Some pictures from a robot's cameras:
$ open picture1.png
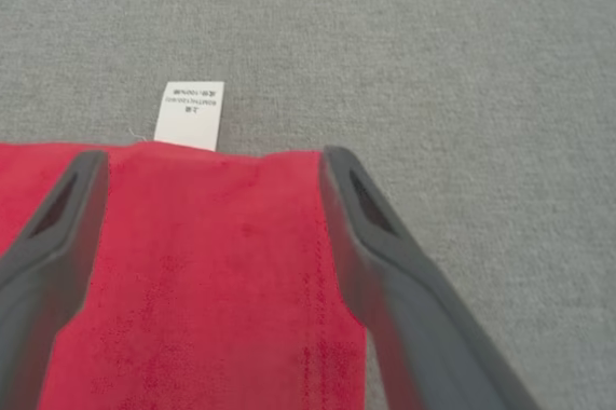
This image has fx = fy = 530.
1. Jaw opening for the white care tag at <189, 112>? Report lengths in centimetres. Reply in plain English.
Just about 2.8 cm.
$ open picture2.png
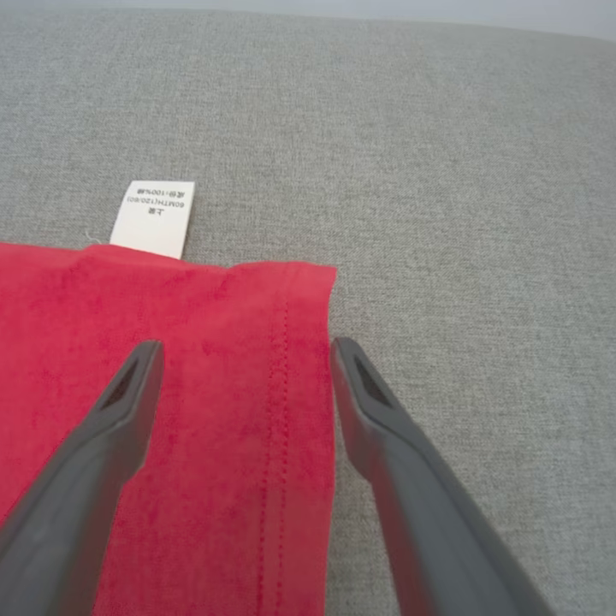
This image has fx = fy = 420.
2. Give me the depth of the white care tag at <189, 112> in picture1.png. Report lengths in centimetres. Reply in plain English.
It's 23.2 cm away.
